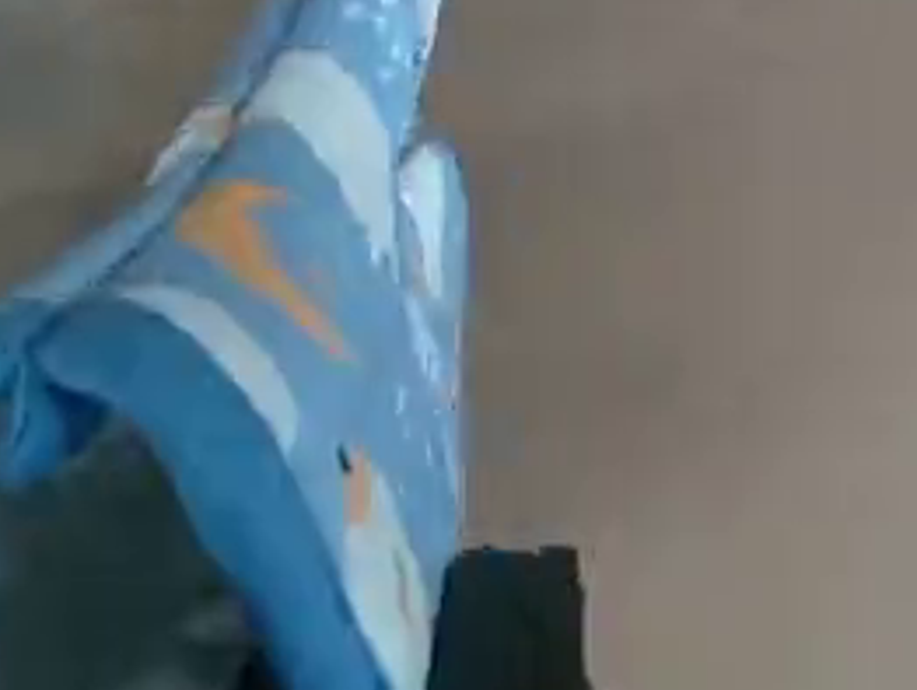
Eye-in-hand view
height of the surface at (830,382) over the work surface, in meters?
0.000 metres.
